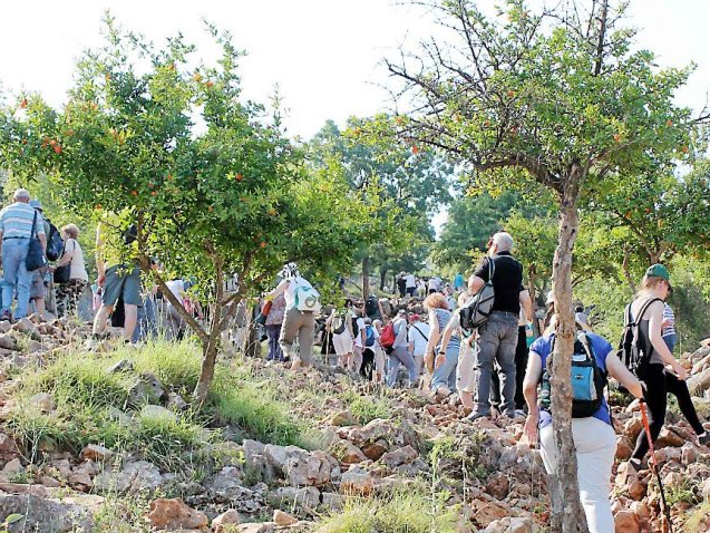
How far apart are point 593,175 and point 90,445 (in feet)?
12.1

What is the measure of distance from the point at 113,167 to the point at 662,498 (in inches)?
184

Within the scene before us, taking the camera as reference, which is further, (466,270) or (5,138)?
(466,270)

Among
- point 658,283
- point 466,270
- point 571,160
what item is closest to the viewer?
point 571,160

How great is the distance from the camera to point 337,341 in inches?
570

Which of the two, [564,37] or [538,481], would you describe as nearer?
[564,37]

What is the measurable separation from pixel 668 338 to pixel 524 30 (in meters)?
3.53

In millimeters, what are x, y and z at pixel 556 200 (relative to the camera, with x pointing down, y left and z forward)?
(-446, -1355, 6467)

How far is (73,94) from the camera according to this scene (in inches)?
308

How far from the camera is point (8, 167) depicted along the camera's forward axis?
24.8 feet

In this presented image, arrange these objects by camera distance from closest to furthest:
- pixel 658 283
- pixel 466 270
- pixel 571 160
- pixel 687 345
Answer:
pixel 571 160
pixel 658 283
pixel 687 345
pixel 466 270

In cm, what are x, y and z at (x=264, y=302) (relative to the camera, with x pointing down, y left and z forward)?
(49, 121, 1315)

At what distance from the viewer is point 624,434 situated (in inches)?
320

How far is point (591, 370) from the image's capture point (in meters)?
5.44

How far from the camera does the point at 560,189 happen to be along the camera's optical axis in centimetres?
593

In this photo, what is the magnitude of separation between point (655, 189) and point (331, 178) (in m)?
4.54

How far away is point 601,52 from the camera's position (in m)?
6.18

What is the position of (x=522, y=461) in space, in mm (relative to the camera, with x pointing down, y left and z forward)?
(1539, -1321, 7605)

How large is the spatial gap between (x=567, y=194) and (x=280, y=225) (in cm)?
295

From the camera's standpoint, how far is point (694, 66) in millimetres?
8134

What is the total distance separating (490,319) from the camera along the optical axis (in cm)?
886

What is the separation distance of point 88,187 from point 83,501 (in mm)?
2981

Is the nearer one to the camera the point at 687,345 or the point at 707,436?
the point at 707,436
